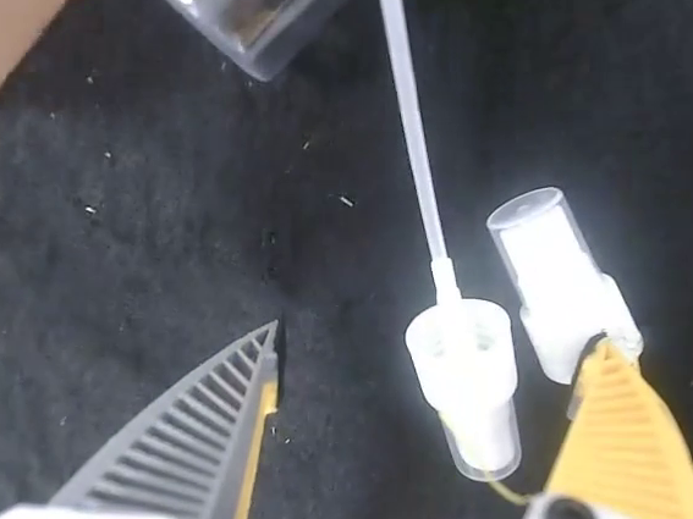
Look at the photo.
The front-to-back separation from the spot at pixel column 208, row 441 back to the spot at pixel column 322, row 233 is 0.041 m.
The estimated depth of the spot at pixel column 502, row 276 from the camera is 0.139 m.
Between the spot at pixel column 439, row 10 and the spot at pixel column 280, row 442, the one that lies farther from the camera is the spot at pixel column 280, row 442.
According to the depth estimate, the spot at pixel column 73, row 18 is 0.130 m from the camera.
